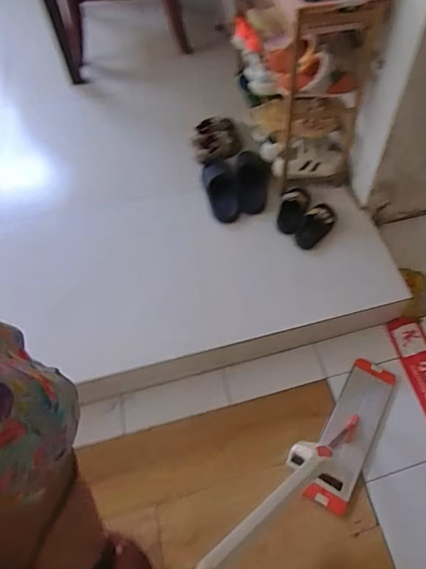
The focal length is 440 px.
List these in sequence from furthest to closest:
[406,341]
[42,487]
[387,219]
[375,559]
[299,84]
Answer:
1. [387,219]
2. [406,341]
3. [299,84]
4. [375,559]
5. [42,487]

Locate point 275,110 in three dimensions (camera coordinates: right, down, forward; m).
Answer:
(0.223, -0.601, 1.449)

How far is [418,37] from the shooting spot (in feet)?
3.351

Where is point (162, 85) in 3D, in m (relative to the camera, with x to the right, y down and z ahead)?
(-0.215, -0.927, 2.019)

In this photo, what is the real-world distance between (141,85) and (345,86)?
3.778ft

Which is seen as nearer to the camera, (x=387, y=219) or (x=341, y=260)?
(x=341, y=260)

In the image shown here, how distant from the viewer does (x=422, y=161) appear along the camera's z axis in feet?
4.248

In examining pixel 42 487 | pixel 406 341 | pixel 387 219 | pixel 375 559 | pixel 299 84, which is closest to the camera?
pixel 42 487

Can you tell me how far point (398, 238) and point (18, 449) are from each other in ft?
5.220

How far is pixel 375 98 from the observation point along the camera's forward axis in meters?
1.199

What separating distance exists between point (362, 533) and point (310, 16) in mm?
1298

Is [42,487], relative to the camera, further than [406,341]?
No

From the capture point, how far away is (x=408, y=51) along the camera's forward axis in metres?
1.063

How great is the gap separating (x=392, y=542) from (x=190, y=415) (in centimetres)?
61.3

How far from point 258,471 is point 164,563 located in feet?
0.953

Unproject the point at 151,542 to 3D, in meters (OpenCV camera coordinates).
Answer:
(-0.131, 0.611, 1.156)

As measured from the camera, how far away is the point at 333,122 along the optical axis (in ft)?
4.422

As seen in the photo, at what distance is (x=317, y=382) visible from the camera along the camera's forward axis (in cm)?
130.2

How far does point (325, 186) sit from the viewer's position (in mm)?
1500

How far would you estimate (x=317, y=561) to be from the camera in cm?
109.9

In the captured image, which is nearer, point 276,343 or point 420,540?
point 420,540

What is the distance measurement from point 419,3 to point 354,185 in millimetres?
586

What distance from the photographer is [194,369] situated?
1.344m
